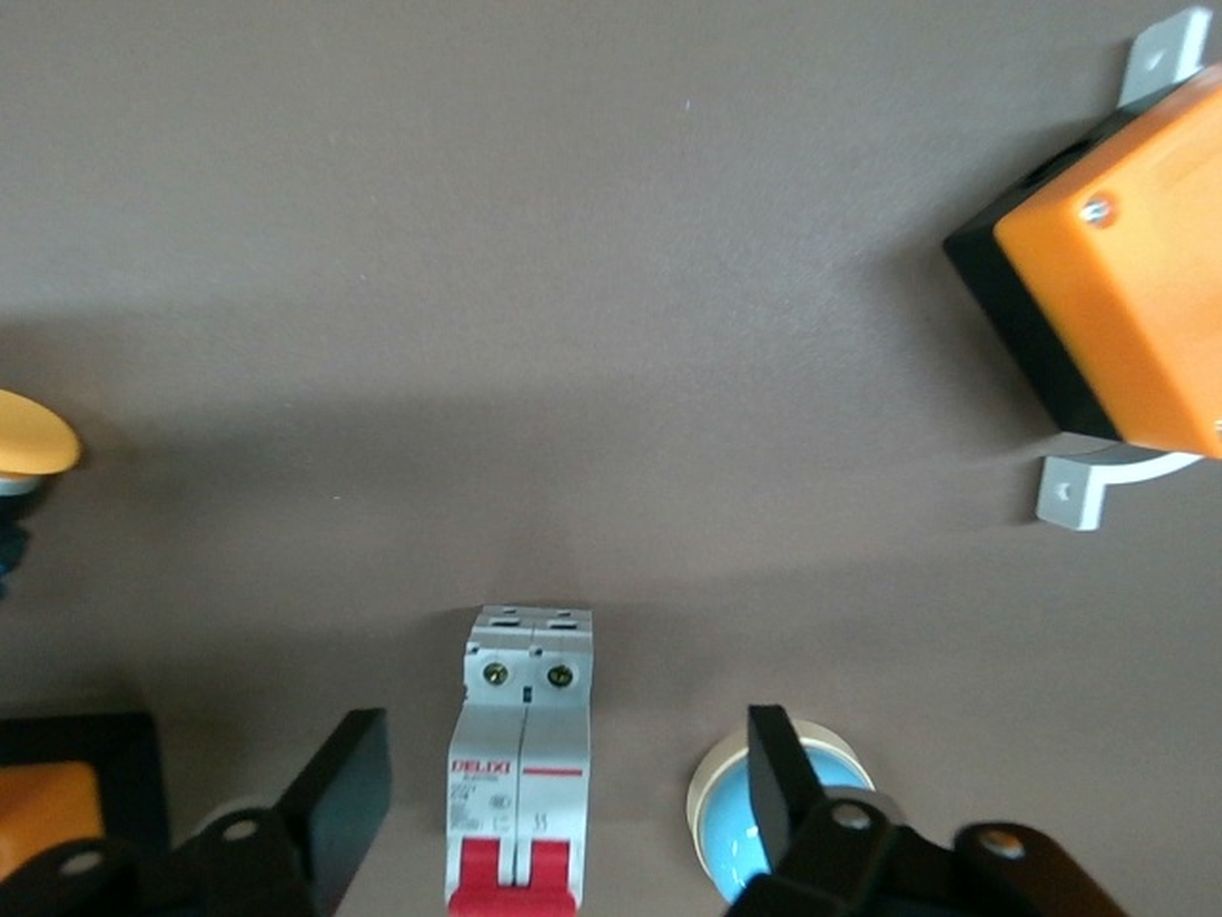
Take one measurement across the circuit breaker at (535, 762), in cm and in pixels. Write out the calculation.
Actual span ≈ 3.5 cm
Endpoints: (447, 760), (588, 764)
Apparent span = √((588 - 447)² + (764 - 760)²) = 141 px
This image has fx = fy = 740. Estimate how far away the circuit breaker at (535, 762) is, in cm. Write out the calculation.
Depth = focal length × actual span / apparent span = 740 × 3.5 / 141 = 18.4 cm
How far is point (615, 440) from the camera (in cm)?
23.5
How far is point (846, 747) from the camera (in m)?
0.249
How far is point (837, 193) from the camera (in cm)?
22.6
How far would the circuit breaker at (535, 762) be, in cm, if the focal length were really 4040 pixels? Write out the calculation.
Depth = focal length × actual span / apparent span = 4040 × 3.5 / 141 = 100.3 cm
